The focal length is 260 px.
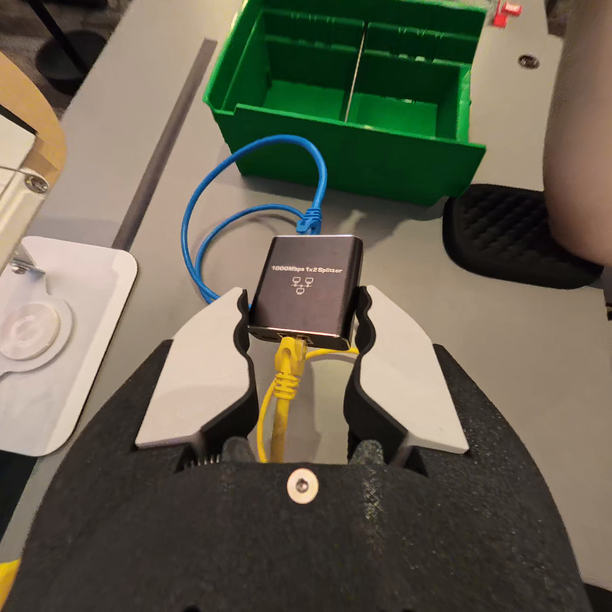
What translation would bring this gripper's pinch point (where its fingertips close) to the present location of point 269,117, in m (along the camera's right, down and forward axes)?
(-0.035, -0.180, 0.112)

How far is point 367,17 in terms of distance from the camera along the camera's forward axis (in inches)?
12.66

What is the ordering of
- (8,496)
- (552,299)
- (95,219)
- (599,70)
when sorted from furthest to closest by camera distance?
1. (95,219)
2. (552,299)
3. (8,496)
4. (599,70)

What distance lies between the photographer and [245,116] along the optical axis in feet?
0.854

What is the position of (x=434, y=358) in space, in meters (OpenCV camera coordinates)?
(0.042, 0.017, 0.085)

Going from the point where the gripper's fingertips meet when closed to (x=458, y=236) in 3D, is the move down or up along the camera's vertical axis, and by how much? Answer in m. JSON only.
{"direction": "up", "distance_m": 0.076}

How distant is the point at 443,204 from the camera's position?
34.4cm

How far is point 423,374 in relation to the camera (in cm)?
7.9

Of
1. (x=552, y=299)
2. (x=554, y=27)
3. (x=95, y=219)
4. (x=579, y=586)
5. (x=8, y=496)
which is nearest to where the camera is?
(x=579, y=586)

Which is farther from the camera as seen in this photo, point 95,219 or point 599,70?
point 95,219

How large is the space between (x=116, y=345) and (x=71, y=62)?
196.4 centimetres

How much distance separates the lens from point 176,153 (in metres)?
0.363

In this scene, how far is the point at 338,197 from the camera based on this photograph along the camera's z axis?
0.346 metres

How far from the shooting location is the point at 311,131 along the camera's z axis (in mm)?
262

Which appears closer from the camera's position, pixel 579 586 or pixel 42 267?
pixel 579 586

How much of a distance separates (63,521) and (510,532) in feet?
0.269

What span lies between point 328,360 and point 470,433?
0.731 ft

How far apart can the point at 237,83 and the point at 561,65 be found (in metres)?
0.323

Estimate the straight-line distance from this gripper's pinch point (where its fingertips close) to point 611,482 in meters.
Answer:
0.366

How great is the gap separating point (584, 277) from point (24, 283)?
2.126ft

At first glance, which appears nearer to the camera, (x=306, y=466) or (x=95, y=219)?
(x=306, y=466)

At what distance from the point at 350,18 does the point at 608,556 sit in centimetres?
63.8

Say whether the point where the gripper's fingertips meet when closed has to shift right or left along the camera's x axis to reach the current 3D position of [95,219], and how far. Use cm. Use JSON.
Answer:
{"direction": "left", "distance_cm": 27.0}

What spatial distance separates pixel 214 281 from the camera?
1.012 ft

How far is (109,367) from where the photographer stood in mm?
278

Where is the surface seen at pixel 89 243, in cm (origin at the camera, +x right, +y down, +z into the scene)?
(-27.0, -7.8, 32.1)

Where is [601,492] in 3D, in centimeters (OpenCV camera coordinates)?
(28.6, 18.0, 24.8)
